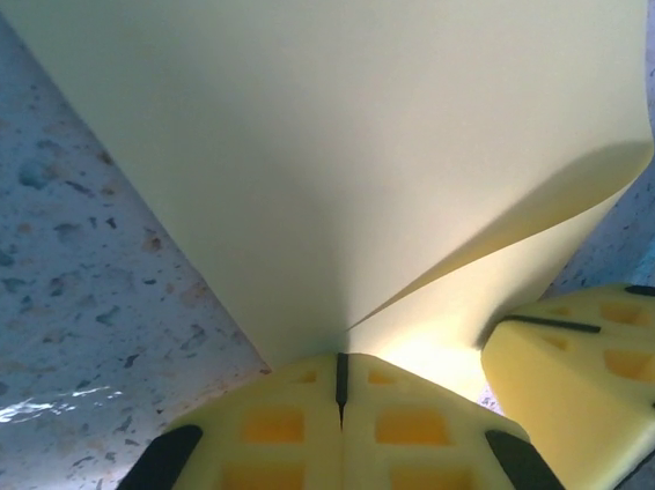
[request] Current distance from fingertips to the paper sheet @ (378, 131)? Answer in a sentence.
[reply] The paper sheet is located 5.2 cm from the end effector's fingertips.
